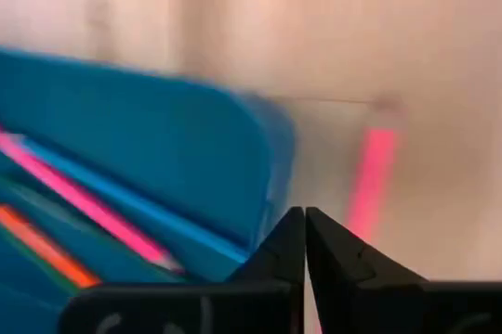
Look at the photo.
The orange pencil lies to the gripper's left.
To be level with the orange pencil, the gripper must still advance 0.087 metres.
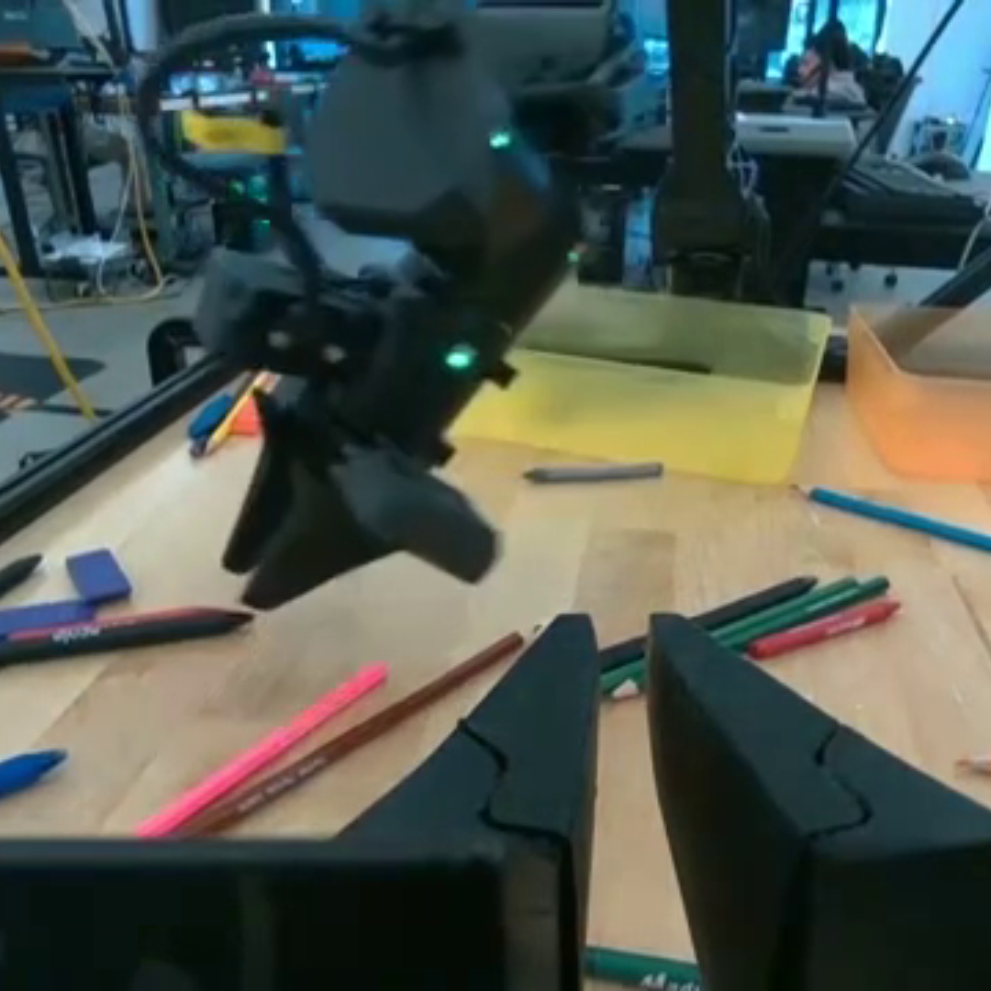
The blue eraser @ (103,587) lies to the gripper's left.
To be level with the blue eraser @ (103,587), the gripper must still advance 0.281 metres.
